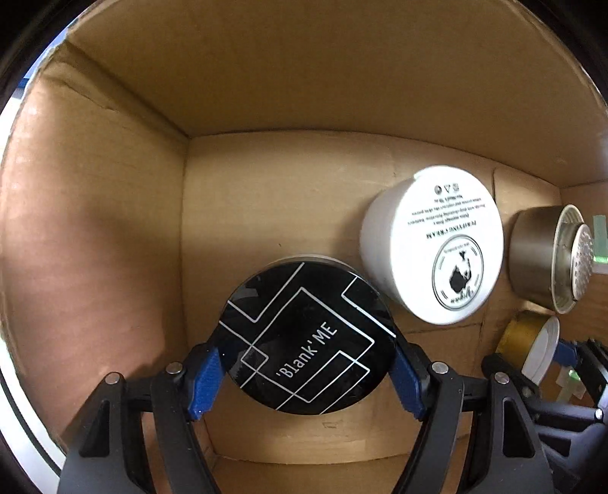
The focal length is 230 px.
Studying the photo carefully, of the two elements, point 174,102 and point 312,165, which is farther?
point 312,165

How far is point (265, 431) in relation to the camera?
0.133 m

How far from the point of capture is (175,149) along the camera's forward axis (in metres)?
0.104

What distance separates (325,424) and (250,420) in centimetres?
5.2

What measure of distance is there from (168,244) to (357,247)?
4.00 inches

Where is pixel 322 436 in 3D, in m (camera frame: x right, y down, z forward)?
(0.013, 0.129, 0.133)

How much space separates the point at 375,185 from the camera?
11.9 centimetres

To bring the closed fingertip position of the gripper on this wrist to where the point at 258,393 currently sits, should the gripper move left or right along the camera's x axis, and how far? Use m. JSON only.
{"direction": "left", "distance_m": 0.022}

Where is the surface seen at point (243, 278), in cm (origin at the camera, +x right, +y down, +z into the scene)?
(-3.4, 1.1, 12.4)

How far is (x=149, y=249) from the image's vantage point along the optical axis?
3.66 inches

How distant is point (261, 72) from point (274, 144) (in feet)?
0.155

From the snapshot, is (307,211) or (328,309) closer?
(328,309)

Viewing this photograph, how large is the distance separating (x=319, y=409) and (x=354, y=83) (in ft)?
0.495

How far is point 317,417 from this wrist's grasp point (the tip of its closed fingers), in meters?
0.073

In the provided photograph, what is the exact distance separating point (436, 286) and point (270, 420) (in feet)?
0.445

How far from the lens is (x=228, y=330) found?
0.092 metres

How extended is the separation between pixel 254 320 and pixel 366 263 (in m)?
0.061

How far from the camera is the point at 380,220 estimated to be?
96 millimetres

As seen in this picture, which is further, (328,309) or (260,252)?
(260,252)

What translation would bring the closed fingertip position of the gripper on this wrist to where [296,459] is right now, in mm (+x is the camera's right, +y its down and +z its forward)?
(-6, 125, 4)

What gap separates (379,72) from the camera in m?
0.070

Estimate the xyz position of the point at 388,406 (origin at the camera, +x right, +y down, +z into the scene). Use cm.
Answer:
(5.8, 10.3, 13.1)

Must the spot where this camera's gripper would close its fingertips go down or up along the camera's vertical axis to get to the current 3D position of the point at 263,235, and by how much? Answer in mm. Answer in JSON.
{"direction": "up", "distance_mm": 47}

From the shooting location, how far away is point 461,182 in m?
0.082

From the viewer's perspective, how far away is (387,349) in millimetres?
91
